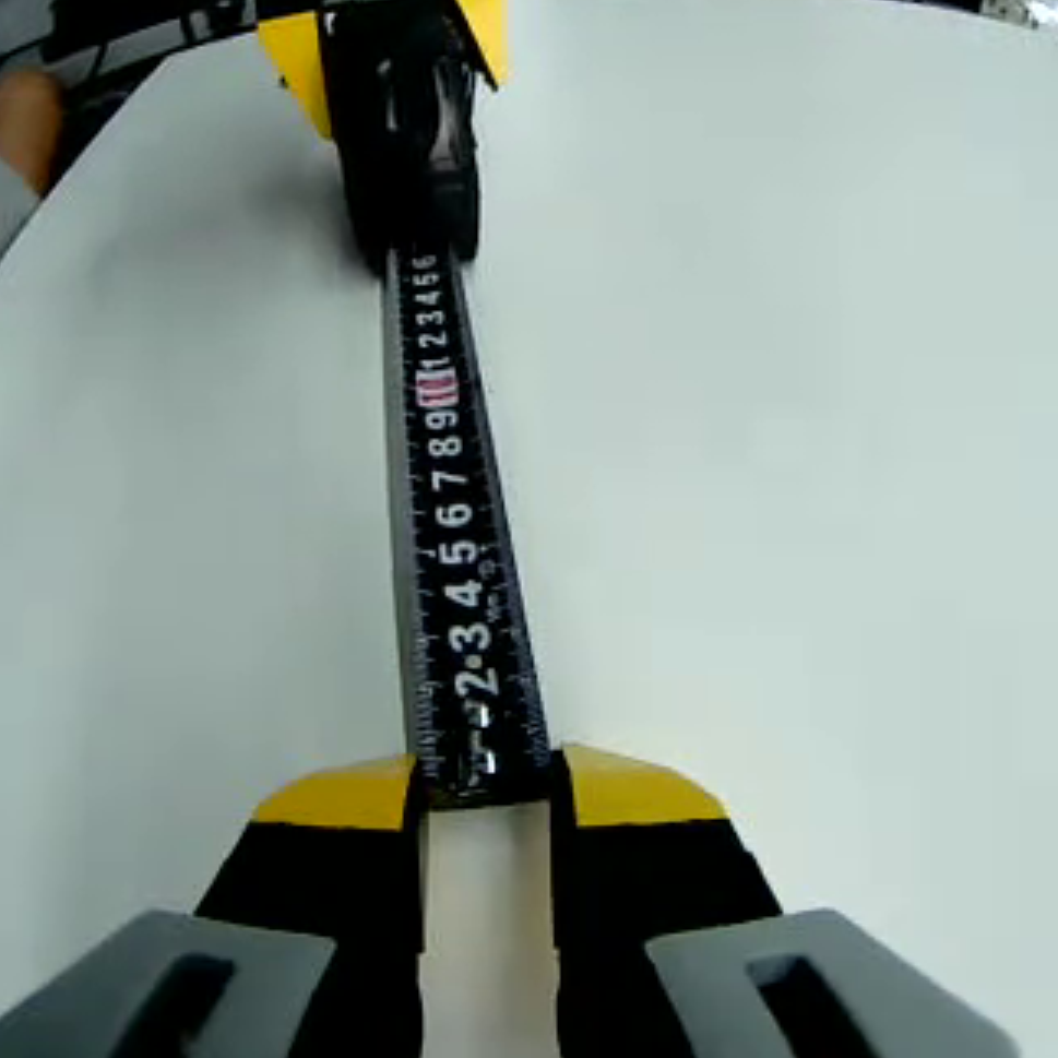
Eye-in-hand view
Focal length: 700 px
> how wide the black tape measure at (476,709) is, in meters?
Roughly 0.023 m.
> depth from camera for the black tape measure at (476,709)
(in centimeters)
Roughly 11.4 cm.
